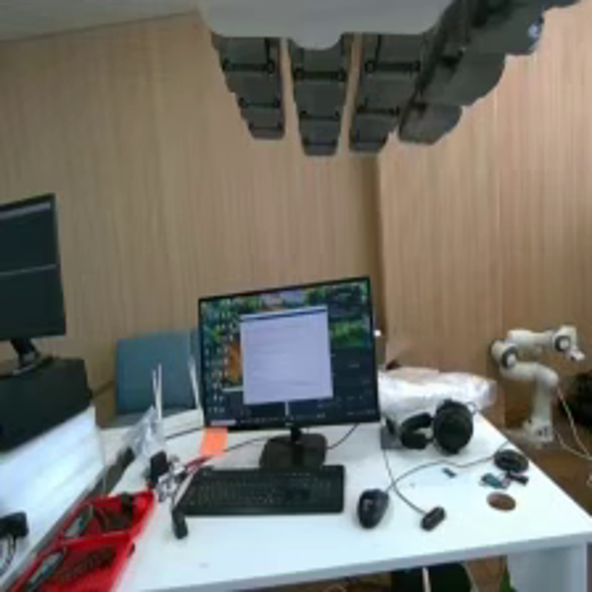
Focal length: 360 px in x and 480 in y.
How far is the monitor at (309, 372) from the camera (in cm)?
109.0
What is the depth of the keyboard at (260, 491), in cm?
97.3
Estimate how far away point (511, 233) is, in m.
2.57
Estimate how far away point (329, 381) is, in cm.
106.0
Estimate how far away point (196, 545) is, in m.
0.81
